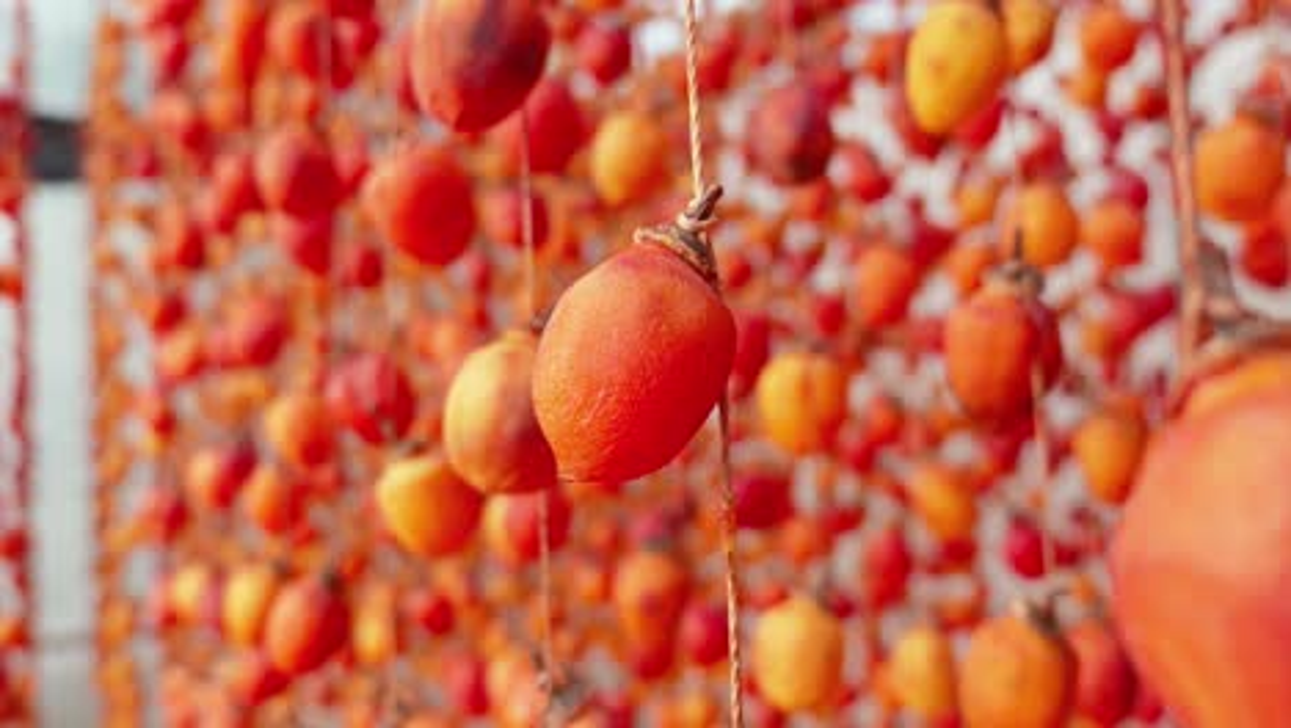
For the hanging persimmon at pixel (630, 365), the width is 5 cm.
